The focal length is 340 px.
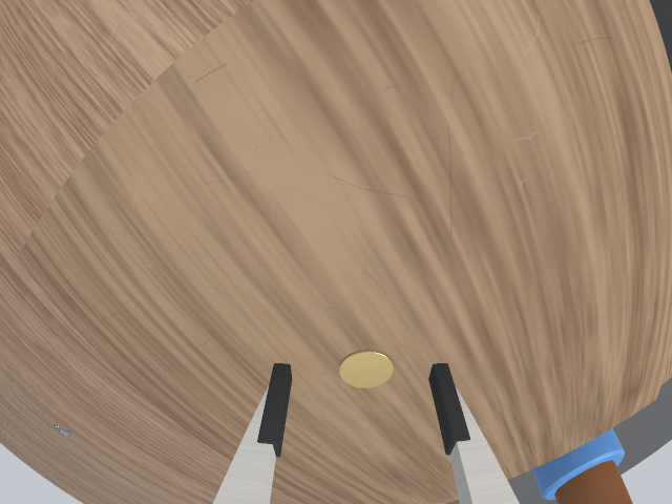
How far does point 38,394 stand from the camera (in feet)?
0.641

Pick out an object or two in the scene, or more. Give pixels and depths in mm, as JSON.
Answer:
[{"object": "coin", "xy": [365, 369], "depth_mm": 146}, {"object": "bolt", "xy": [65, 432], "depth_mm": 214}]

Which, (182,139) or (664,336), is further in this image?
(664,336)

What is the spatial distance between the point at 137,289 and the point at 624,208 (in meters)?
0.217

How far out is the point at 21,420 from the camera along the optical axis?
23.8cm

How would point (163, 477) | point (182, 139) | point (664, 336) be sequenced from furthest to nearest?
point (163, 477) > point (664, 336) > point (182, 139)

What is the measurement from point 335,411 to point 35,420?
1.122ft

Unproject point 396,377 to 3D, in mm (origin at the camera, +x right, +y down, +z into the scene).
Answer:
(29, 60, 151)

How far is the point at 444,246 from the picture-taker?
118 mm

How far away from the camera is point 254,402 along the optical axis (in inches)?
6.48

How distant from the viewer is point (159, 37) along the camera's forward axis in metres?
0.086

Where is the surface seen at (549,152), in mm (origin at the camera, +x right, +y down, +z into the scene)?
(76, -35, 100)

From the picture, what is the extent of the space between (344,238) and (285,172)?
0.031 metres

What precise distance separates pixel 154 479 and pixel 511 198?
36.5cm

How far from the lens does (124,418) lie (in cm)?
18.9

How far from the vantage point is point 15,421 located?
0.806 feet

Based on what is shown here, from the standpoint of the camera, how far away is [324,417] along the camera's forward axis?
0.552ft
